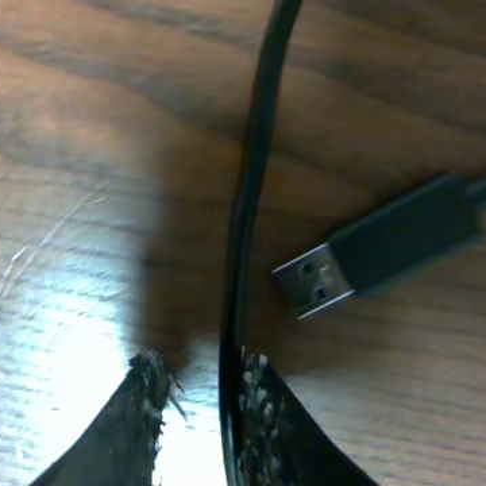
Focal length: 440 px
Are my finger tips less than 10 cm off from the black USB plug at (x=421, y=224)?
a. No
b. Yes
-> b
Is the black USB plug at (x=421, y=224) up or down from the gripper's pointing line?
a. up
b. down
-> a
